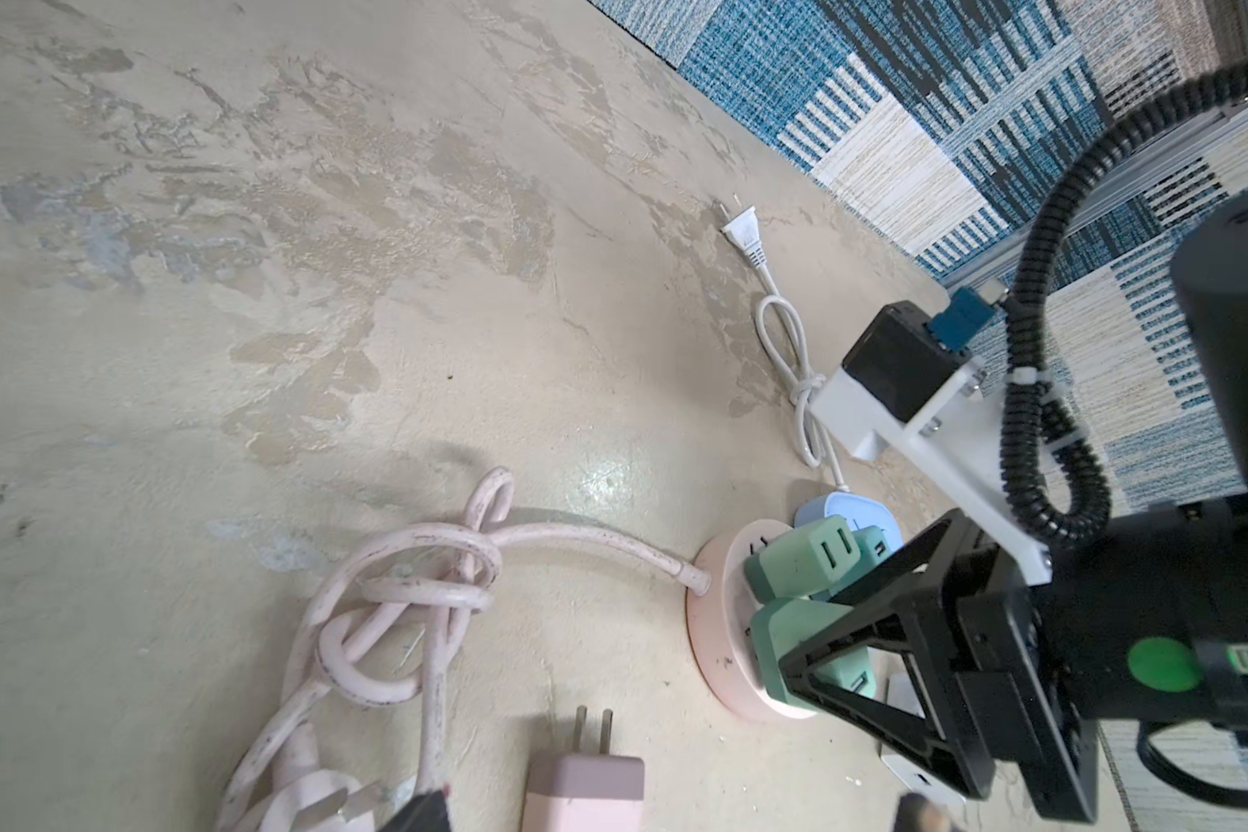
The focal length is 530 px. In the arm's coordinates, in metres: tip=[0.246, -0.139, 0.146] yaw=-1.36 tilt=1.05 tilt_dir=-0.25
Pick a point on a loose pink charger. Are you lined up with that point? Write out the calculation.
Loose pink charger: pixel (580, 821)
Spot straight below the gripper: (443, 744)
Error right in the image ≈ 0.048 m
Error up in the image ≈ -0.025 m
Image right, in the arm's axes = (cos(yaw), sin(yaw)) = (cos(-1.36), sin(-1.36)) = (0.209, -0.978)
Image up, in the arm's axes = (-sin(yaw), cos(yaw)) = (0.978, 0.209)
Move = error right · image right + error up · image up = 0.048 · (0.209, -0.978) + (-0.025) · (0.978, 0.209) = (-0.014, -0.052) m
Goal = tip + move = (0.246, -0.139) + (-0.014, -0.052) = (0.232, -0.191) m
Length of the move = √((-0.014)² + (-0.052)²) = 0.054 m
Lined up (within 0.02 m)? 0.054 ≥ 0.02, so no
